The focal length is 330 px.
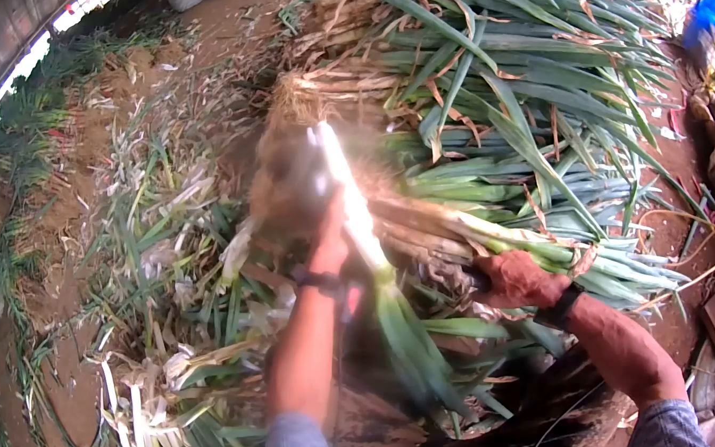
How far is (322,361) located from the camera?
1.295 feet

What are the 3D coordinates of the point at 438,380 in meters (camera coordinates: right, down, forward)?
(0.146, 0.297, 0.552)

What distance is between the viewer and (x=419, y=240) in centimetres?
58.2

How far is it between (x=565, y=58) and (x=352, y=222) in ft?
1.601

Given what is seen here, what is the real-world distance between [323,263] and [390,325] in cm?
15.7

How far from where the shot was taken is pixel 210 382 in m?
0.776

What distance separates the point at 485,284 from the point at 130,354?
1.388 meters

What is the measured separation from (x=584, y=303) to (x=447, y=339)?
27.9 centimetres

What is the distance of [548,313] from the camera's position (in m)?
0.368

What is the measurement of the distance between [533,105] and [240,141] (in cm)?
111.8

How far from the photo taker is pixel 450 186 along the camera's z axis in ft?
2.001

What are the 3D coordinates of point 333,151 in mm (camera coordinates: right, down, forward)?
(-42, -121, 544)

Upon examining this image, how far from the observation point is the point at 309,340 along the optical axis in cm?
39.8

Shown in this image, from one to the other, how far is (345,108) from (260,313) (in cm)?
60.3

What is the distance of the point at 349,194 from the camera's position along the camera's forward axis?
0.534 meters

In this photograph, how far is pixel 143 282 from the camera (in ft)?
3.501

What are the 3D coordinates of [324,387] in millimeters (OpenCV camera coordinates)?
(-45, 212, 384)

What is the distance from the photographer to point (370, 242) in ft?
1.749
